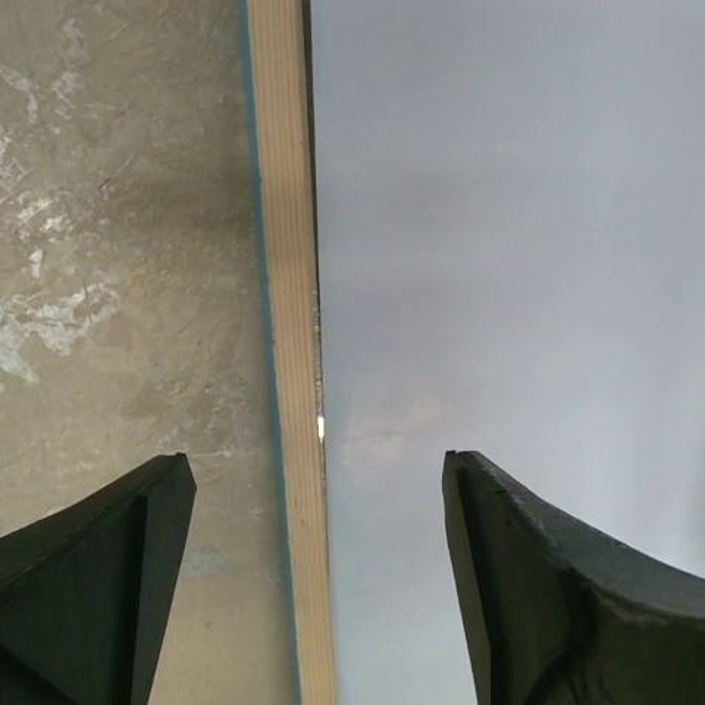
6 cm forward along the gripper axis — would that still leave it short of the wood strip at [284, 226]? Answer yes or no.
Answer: Yes.
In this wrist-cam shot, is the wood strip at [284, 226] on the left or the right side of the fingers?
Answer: Left.
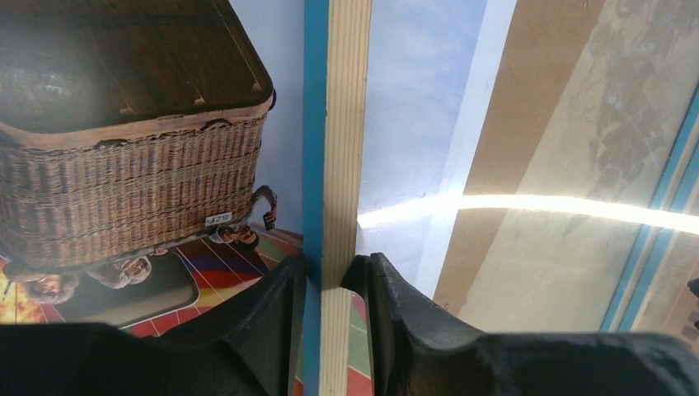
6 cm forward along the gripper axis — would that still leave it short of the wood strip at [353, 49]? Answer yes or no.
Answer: No.
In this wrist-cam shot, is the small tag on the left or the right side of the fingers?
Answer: Left.
